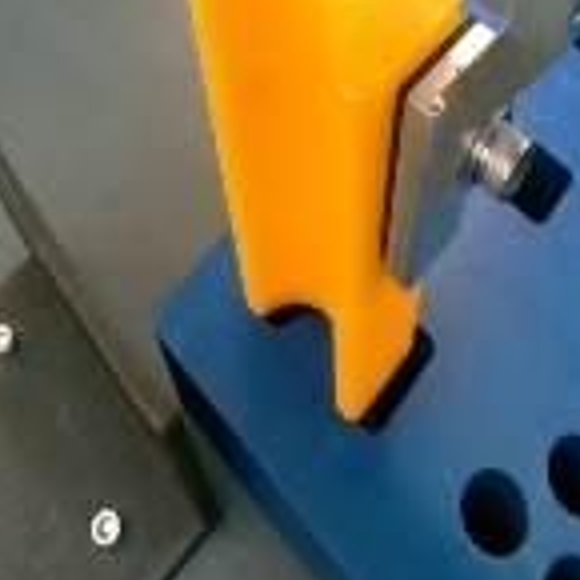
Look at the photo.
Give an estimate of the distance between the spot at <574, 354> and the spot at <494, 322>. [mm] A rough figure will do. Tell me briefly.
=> Somewhere around 24 millimeters.
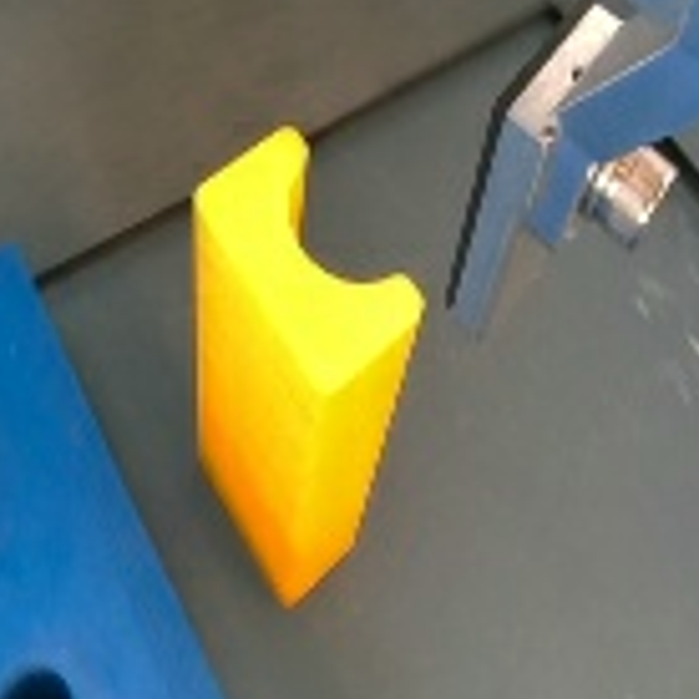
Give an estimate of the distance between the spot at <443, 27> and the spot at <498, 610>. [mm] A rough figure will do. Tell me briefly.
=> Somewhere around 178 millimeters.
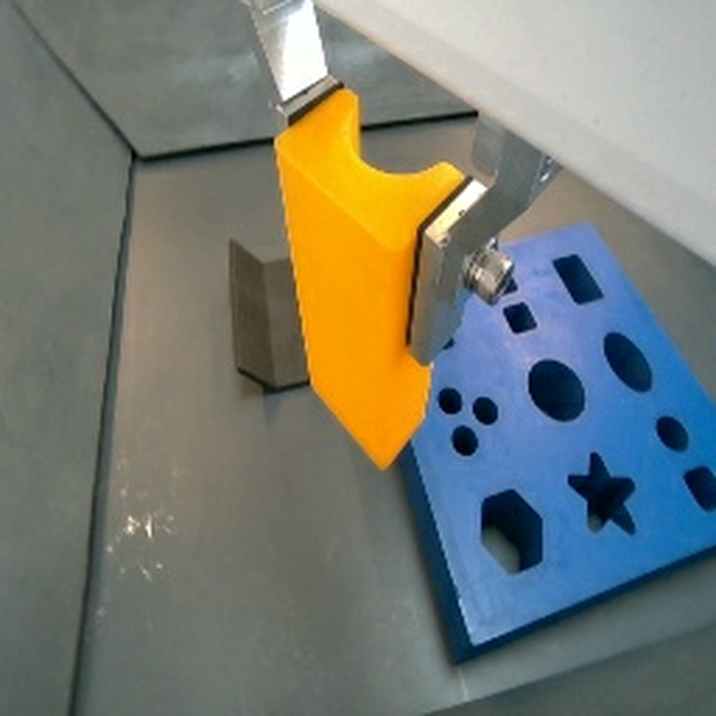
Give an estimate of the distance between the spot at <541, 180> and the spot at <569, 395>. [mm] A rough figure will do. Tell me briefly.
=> Somewhere around 293 millimeters.
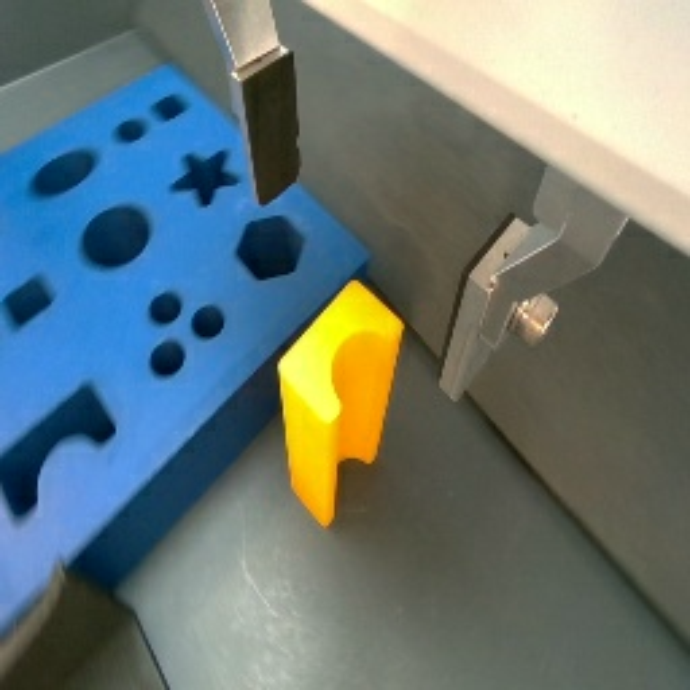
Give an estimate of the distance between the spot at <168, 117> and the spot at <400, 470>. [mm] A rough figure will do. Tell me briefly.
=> Somewhere around 271 millimeters.
